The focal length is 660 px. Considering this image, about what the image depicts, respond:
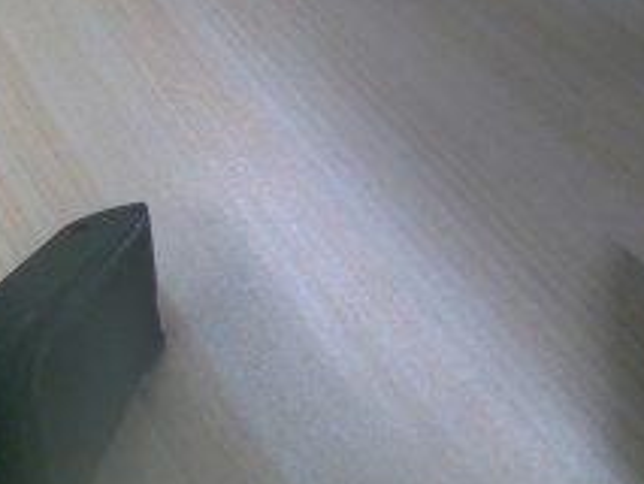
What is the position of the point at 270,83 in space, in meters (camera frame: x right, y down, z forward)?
(-0.010, -0.031, 0.125)

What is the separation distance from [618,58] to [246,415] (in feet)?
0.310

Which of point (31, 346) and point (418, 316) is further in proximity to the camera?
point (418, 316)

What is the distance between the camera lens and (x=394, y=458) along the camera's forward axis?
0.095m

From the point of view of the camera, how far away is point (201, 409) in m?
0.100

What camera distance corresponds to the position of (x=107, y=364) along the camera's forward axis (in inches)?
2.99

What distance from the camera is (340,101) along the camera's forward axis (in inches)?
4.82

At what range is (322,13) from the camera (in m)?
0.132

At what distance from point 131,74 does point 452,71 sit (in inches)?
2.45

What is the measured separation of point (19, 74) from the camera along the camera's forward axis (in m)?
0.130

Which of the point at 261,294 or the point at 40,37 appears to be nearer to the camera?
the point at 261,294

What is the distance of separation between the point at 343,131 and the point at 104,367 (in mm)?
62

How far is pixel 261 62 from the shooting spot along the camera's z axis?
0.418 feet

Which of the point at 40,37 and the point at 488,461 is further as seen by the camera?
the point at 40,37

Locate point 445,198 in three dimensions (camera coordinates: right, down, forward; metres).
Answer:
(0.021, -0.008, 0.112)

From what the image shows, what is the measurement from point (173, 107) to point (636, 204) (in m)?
0.085

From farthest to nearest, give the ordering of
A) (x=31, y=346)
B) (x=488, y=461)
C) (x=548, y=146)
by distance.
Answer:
1. (x=548, y=146)
2. (x=488, y=461)
3. (x=31, y=346)

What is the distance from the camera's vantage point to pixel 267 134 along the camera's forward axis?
0.395 ft

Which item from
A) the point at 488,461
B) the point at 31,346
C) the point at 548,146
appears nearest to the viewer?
the point at 31,346

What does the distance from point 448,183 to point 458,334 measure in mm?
27

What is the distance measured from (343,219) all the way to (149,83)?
0.048 m

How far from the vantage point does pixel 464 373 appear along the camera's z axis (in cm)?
10.0

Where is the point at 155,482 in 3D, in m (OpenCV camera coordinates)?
(-0.023, 0.034, 0.096)
